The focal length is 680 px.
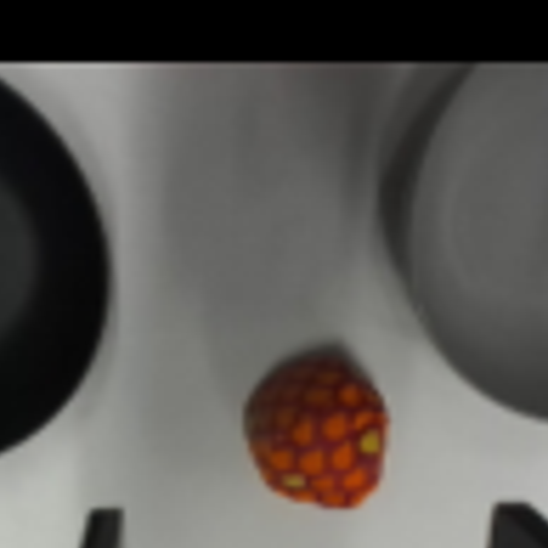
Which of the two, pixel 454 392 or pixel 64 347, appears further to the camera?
pixel 454 392

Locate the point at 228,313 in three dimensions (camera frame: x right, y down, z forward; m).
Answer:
(-0.023, 0.020, 0.352)

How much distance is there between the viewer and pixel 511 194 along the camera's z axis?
36.4 cm

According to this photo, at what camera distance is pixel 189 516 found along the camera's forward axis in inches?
14.26

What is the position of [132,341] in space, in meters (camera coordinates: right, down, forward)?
(-0.072, 0.034, 0.347)

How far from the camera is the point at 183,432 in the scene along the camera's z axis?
0.356 meters

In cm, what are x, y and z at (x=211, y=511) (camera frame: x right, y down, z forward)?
(-3.3, 13.1, 36.3)

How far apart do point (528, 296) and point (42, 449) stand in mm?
263

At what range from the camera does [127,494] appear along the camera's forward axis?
1.168 ft

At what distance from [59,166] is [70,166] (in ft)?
0.050

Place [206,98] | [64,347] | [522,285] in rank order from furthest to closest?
[522,285], [206,98], [64,347]

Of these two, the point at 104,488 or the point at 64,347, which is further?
the point at 104,488

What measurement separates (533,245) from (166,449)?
0.210 m

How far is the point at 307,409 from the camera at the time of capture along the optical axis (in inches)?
12.60

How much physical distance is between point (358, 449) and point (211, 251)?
0.394ft

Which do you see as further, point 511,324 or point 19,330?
point 511,324

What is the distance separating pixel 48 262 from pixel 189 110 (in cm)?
9.8

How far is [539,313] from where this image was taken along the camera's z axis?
1.218 ft

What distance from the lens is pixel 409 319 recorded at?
36.6 cm

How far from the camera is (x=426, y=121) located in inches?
13.96

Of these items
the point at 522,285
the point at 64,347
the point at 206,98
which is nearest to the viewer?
the point at 64,347

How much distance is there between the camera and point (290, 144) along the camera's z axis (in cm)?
34.8

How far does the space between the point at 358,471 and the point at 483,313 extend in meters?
0.106
